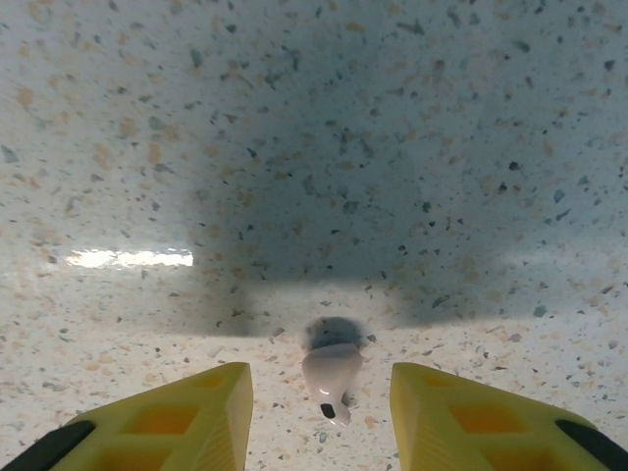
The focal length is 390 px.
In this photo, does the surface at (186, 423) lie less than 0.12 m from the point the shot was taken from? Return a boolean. True
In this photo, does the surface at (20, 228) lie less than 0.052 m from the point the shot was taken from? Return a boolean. False
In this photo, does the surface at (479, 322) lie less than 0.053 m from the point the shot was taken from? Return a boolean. False
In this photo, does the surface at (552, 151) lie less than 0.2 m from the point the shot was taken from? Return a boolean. True
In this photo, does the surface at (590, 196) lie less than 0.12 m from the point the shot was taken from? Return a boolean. True
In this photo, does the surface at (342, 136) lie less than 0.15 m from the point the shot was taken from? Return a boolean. True
